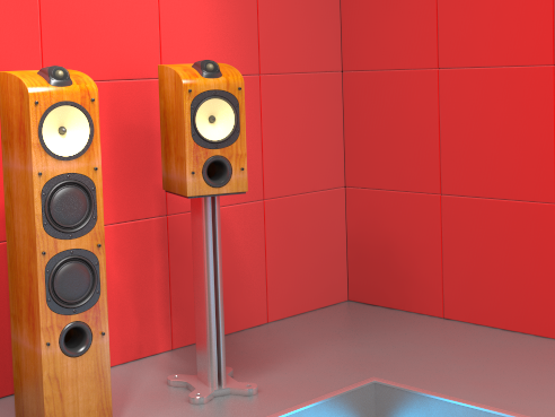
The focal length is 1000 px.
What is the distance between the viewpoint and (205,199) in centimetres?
313

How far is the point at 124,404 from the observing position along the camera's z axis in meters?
3.15

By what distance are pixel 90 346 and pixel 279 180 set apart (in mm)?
1452

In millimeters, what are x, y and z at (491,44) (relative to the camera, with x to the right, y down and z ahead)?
(804, -617, 3766)

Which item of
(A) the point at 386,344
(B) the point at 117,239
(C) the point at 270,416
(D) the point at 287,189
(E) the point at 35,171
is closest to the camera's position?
(E) the point at 35,171

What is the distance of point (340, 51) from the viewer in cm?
427

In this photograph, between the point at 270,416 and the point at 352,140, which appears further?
the point at 352,140

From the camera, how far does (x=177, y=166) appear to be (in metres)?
3.10

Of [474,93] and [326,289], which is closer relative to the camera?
[474,93]

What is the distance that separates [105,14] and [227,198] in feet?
2.90

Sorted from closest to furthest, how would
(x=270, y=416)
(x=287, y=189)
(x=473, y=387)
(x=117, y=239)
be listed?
(x=270, y=416) < (x=473, y=387) < (x=117, y=239) < (x=287, y=189)

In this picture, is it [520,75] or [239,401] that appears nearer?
[239,401]

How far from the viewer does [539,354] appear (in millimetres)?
3568

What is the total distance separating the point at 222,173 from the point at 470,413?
104cm

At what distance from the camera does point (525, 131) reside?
372 cm

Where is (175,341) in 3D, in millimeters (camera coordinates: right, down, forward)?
(-379, 491, 3734)

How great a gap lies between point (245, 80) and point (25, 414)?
1.60 meters

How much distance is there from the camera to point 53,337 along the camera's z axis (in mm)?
2739

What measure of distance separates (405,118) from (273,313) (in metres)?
0.96

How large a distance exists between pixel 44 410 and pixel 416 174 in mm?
1924

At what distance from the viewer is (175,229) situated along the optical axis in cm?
369

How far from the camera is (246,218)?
3949 millimetres

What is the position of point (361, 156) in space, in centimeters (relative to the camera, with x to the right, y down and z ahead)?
(36, -22, 428)
